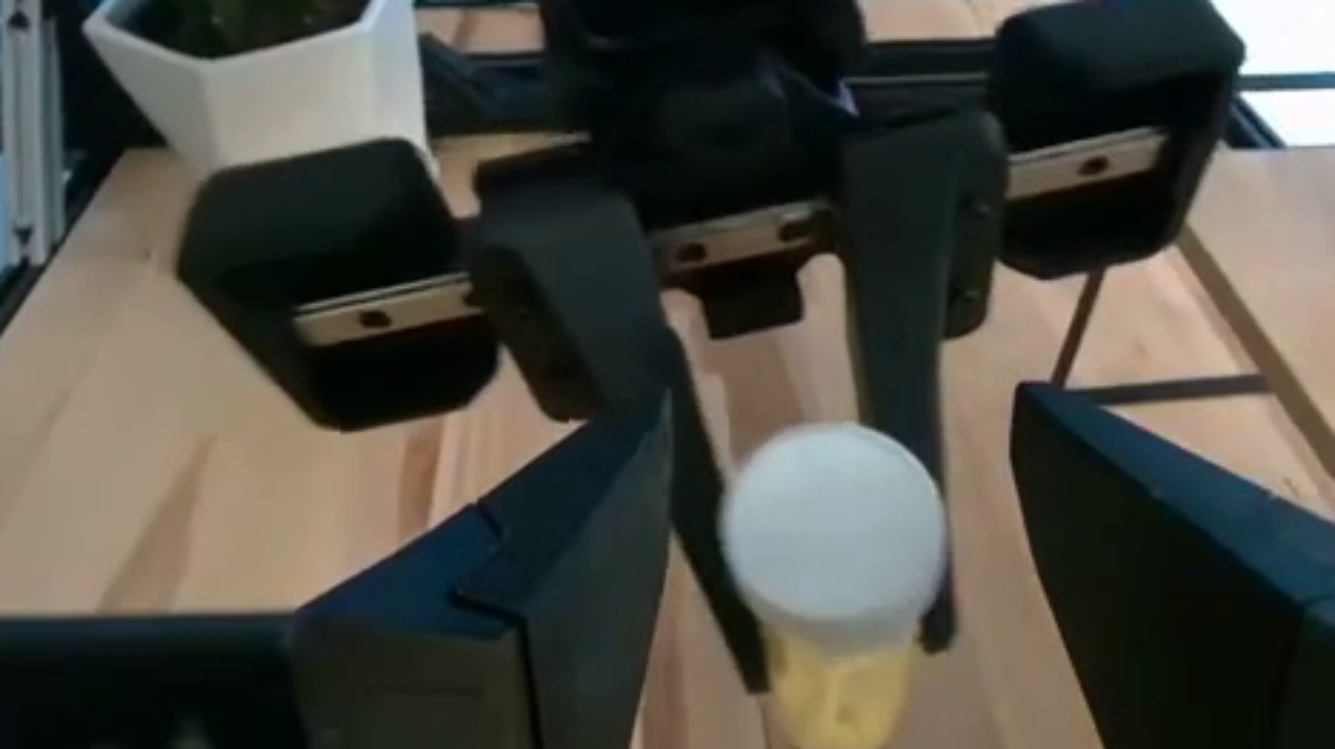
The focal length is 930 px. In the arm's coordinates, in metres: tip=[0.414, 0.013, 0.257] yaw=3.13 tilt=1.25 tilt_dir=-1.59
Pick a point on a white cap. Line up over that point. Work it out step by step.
White cap: at (830, 516)
Spot straight below the gripper: (853, 461)
Offset right in the picture ≈ -0.003 m
Offset up in the picture ≈ -0.006 m
Picture right, in the arm's axes = (cos(yaw), sin(yaw)) = (cos(3.13), sin(3.13)) = (-1.000, 0.012)
Picture up, in the arm's axes = (-sin(yaw), cos(yaw)) = (-0.012, -1.000)
Move = offset right × picture right + offset up × picture up = -0.003 × (-1.000, 0.012) + (-0.006) × (-0.012, -1.000) = (0.003, 0.006) m
Target = tip + move = (0.414, 0.013) + (0.003, 0.006) = (0.417, 0.019) m
Distance to move = √(0.003² + 0.006²) = 0.007 m
Already lined up (within 0.02 m)? 0.007 < 0.02, so yes
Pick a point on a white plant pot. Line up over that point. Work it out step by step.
White plant pot: at (315, 92)
Spot straight below the gripper: (853, 461)
Offset right in the picture ≈ -0.222 m
Offset up in the picture ≈ 0.316 m
Picture right, in the arm's axes = (cos(yaw), sin(yaw)) = (cos(3.13), sin(3.13)) = (-1.000, 0.012)
Picture up, in the arm's axes = (-sin(yaw), cos(yaw)) = (-0.012, -1.000)
Move = offset right × picture right + offset up × picture up = -0.222 × (-1.000, 0.012) + 0.316 × (-0.012, -1.000) = (0.218, -0.319) m
Target = tip + move = (0.414, 0.013) + (0.218, -0.319) = (0.632, -0.306) m
Distance to move = √(0.218² + (-0.319)²) = 0.386 m
Already lined up (within 0.02 m)? 0.386 ≥ 0.02, so no
